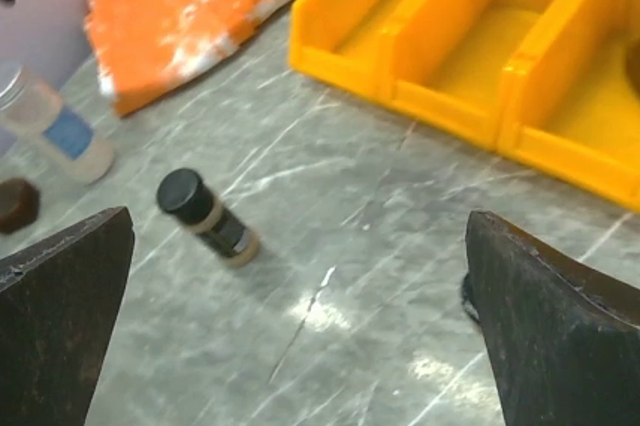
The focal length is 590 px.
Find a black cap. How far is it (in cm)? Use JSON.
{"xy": [183, 198], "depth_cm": 44.5}
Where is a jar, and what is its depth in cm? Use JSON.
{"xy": [30, 109], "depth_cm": 57.9}
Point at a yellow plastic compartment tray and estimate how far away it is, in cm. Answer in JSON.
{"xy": [476, 26], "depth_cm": 58.0}
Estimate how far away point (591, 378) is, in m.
0.081
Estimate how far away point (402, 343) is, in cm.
43.1
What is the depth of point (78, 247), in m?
0.119
